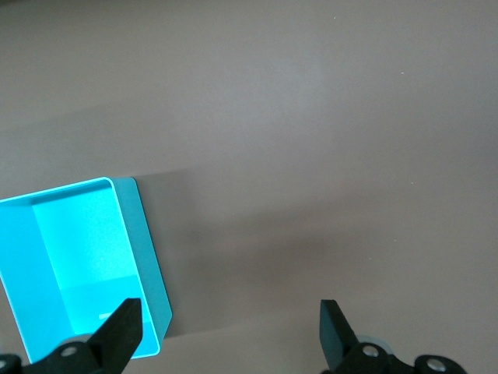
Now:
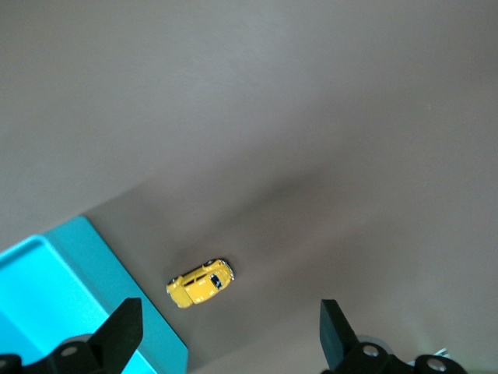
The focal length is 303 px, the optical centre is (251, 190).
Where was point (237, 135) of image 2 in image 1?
[267, 158]
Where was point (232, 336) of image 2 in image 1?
[210, 316]
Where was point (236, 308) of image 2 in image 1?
[222, 292]
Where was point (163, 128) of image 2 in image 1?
[216, 136]
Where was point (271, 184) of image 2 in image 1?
[280, 202]
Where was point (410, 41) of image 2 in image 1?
[409, 131]
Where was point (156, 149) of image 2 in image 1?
[205, 150]
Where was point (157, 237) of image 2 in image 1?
[182, 215]
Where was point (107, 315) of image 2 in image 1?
[133, 255]
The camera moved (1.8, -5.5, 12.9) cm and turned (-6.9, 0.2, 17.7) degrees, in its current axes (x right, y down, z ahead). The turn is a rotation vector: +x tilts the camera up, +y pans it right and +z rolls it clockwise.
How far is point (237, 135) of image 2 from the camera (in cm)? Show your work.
In image 1: (267, 158)
Lens distortion: small
Corrected for the turn = (267, 158) rotated by (6.9, -0.2, -17.7) degrees = (250, 118)
Shift in y = 118 - 135 = -17 px
Pixels from centre = 118 - 190 = -72 px
Depth = (focal length · move down - pixels from centre · move ahead) / shift = (303 · (-5.5) - (-72) · 12.9) / (-17) = (-1666.5 - (-928.8)) / (-17) = -737.7 / (-17) = 43.4 cm
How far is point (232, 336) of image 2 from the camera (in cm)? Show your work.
In image 1: (210, 316)
Lens distortion: small
Corrected for the turn = (210, 316) rotated by (6.9, -0.2, -17.7) degrees = (244, 282)
Shift in y = 282 - 336 = -54 px
Pixels from centre = 282 - 190 = 92 px
Depth = (focal length · move down - pixels from centre · move ahead) / shift = (303 · (-5.5) - 92 · 12.9) / (-54) = (-1666.5 - 1186.8) / (-54) = -2853.3 / (-54) = 52.8 cm
